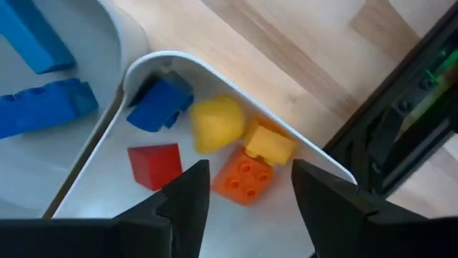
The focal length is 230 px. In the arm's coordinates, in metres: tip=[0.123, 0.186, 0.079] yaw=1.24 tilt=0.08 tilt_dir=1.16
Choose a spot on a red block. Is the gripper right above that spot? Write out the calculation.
Red block: pixel (154, 160)
Spot straight below the gripper: (243, 126)
Gap right in the image ~ -0.067 m
Gap up in the image ~ -0.030 m
Image right, in the arm's axes = (cos(yaw), sin(yaw)) = (cos(1.24), sin(1.24)) = (0.325, 0.946)
Image up, in the arm's axes = (-sin(yaw), cos(yaw)) = (-0.946, 0.325)
Move = gap right * image right + gap up * image up = -0.067 * (0.325, 0.946) + (-0.030) * (-0.946, 0.325) = (0.007, -0.073) m
Target = tip + move = (0.123, 0.186) + (0.007, -0.073) = (0.130, 0.113) m
Distance to move = sqrt(0.007**2 + (-0.073)**2) = 0.073 m
Lined up (within 0.02 m)? 0.073 >= 0.02, so no
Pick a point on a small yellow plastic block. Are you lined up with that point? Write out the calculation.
Small yellow plastic block: pixel (218, 118)
Spot straight below the gripper: (243, 126)
Gap right in the image ~ -0.017 m
Gap up in the image ~ 0.009 m
Image right, in the arm's axes = (cos(yaw), sin(yaw)) = (cos(1.24), sin(1.24)) = (0.325, 0.946)
Image up, in the arm's axes = (-sin(yaw), cos(yaw)) = (-0.946, 0.325)
Move = gap right * image right + gap up * image up = -0.017 * (0.325, 0.946) + 0.009 * (-0.946, 0.325) = (-0.014, -0.013) m
Target = tip + move = (0.123, 0.186) + (-0.014, -0.013) = (0.109, 0.173) m
Distance to move = sqrt((-0.014)**2 + (-0.013)**2) = 0.019 m
Lined up (within 0.02 m)? 0.019 < 0.02, so yes
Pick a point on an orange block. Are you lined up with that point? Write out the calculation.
Orange block: pixel (242, 180)
Spot straight below the gripper: (243, 126)
Gap right in the image ~ 0.001 m
Gap up in the image ~ -0.048 m
Image right, in the arm's axes = (cos(yaw), sin(yaw)) = (cos(1.24), sin(1.24)) = (0.325, 0.946)
Image up, in the arm's axes = (-sin(yaw), cos(yaw)) = (-0.946, 0.325)
Move = gap right * image right + gap up * image up = 0.001 * (0.325, 0.946) + (-0.048) * (-0.946, 0.325) = (0.046, -0.015) m
Target = tip + move = (0.123, 0.186) + (0.046, -0.015) = (0.169, 0.171) m
Distance to move = sqrt(0.046**2 + (-0.015)**2) = 0.048 m
Lined up (within 0.02 m)? 0.048 >= 0.02, so no
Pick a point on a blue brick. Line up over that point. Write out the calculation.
Blue brick: pixel (29, 33)
Spot straight below the gripper: (243, 126)
Gap right in the image ~ -0.122 m
Gap up in the image ~ 0.061 m
Image right, in the arm's axes = (cos(yaw), sin(yaw)) = (cos(1.24), sin(1.24)) = (0.325, 0.946)
Image up, in the arm's axes = (-sin(yaw), cos(yaw)) = (-0.946, 0.325)
Move = gap right * image right + gap up * image up = -0.122 * (0.325, 0.946) + 0.061 * (-0.946, 0.325) = (-0.097, -0.096) m
Target = tip + move = (0.123, 0.186) + (-0.097, -0.096) = (0.026, 0.090) m
Distance to move = sqrt((-0.097)**2 + (-0.096)**2) = 0.136 m
Lined up already (within 0.02 m)? 0.136 >= 0.02, so no
